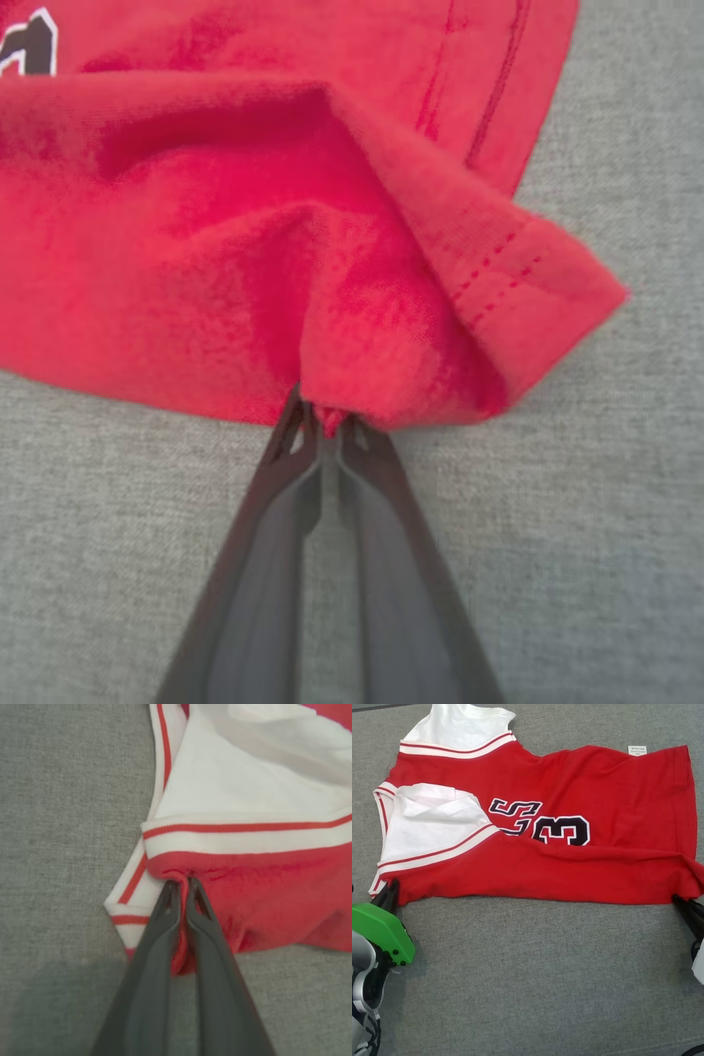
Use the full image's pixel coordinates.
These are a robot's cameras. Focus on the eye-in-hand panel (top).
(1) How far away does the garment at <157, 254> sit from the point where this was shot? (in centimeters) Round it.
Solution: 10 centimeters
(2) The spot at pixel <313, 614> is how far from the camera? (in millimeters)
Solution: 91 millimeters
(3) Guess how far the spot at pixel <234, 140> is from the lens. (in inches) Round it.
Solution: 4 inches
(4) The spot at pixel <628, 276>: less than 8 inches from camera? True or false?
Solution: True
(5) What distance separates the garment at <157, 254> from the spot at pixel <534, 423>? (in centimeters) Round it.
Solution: 9 centimeters
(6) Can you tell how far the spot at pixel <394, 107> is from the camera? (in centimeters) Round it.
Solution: 12 centimeters
